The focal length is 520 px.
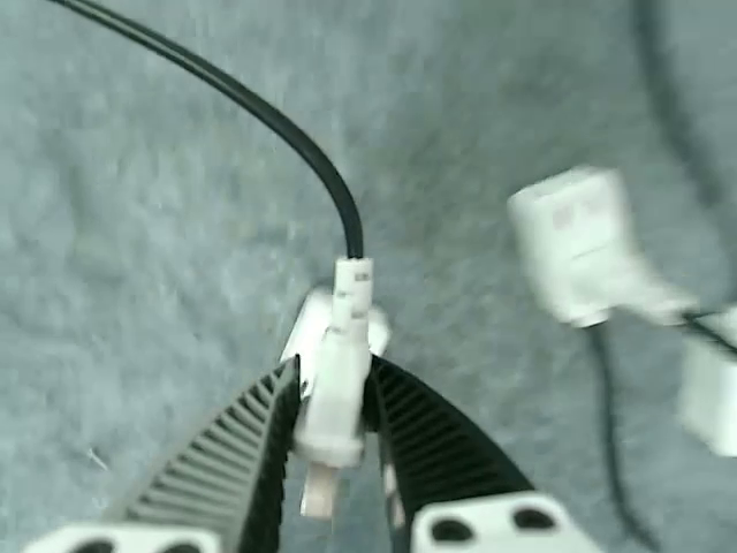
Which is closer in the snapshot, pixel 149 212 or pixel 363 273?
pixel 363 273

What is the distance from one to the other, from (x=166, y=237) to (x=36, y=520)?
0.130 meters

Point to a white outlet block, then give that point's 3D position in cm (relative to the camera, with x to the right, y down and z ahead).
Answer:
(587, 248), at (7.6, -1.0, 17.9)

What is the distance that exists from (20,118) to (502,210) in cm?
17.2

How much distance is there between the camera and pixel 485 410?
0.214 metres

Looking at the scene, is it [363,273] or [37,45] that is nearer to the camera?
[363,273]

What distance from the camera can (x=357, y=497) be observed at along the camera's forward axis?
218 mm

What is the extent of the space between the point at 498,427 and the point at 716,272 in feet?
0.354

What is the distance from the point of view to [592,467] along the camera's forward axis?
0.224 meters

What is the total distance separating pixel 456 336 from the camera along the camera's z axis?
0.205 meters

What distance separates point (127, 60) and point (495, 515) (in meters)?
0.176

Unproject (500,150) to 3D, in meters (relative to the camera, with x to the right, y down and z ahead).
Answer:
(0.050, -0.047, 0.192)

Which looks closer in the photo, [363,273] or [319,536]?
[363,273]

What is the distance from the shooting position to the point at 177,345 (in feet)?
0.643

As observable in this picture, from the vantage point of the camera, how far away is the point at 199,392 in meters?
0.201

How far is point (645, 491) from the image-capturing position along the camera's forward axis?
23.0 cm

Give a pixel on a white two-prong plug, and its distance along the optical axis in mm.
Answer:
(334,398), 116 mm

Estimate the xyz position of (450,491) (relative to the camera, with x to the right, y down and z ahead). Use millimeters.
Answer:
(14, 35, 85)

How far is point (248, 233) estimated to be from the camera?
189 millimetres
